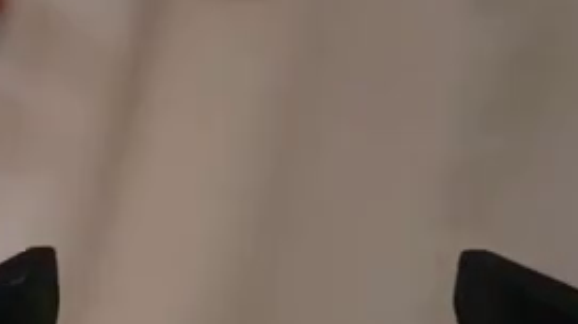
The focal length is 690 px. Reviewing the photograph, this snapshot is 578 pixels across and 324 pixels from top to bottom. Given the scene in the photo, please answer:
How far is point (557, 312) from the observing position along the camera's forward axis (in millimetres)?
87

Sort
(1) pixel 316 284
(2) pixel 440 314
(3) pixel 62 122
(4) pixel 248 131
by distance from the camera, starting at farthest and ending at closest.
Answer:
1. (3) pixel 62 122
2. (4) pixel 248 131
3. (1) pixel 316 284
4. (2) pixel 440 314

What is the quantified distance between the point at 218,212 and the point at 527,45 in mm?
176

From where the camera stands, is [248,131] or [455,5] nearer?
[455,5]

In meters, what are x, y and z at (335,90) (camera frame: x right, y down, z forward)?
(0.020, -0.033, 0.322)

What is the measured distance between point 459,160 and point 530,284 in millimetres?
202

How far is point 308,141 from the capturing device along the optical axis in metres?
0.321

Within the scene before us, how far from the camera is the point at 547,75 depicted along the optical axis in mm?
290

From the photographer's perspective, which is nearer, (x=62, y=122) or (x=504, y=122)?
(x=504, y=122)

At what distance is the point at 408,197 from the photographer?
0.298m

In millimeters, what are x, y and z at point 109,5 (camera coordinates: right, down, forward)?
(-119, -104, 449)

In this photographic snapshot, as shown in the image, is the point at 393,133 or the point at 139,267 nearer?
the point at 393,133

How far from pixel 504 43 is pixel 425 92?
0.121 feet

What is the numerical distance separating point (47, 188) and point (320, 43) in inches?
8.18

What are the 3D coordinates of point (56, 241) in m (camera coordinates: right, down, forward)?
(-0.145, 0.050, 0.415)

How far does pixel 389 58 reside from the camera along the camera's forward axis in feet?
1.039

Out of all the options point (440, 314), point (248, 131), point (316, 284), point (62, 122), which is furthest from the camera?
point (62, 122)

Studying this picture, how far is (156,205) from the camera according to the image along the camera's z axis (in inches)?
15.54

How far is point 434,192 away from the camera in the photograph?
29.4cm

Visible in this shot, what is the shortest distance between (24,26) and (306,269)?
0.971 feet

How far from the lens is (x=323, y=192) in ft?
1.024

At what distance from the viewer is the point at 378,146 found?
1.011 feet

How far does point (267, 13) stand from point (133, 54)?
0.304ft
